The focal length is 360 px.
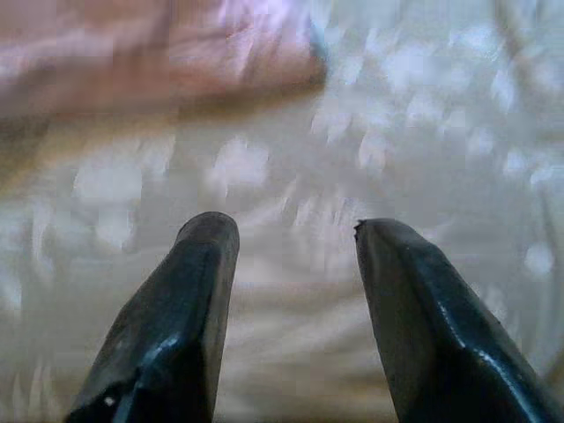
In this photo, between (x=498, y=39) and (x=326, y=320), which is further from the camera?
(x=498, y=39)

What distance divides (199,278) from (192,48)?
248 millimetres

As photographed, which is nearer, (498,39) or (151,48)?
(151,48)

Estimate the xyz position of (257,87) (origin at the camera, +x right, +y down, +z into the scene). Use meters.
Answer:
(-0.016, -0.096, 0.283)

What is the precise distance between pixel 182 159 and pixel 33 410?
21.1 cm

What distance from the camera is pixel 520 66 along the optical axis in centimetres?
30.7

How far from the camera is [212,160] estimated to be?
281 mm

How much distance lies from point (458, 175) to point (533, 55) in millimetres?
145

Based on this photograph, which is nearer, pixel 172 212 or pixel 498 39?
pixel 172 212

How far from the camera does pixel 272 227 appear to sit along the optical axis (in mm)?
266

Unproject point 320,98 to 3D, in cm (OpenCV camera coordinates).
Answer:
(3.6, -9.3, 29.9)

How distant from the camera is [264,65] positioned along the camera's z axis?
27.8 centimetres

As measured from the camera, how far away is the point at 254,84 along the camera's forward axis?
0.923 ft

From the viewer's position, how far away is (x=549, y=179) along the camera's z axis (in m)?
0.271

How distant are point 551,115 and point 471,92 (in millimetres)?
66

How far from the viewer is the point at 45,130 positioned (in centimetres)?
28.0

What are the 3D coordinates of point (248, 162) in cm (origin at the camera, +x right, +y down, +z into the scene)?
(-2.3, -3.6, 28.1)

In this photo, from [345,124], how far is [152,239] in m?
0.177

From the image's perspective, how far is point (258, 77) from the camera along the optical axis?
28.0cm

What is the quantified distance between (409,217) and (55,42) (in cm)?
28.4

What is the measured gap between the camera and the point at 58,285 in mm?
254
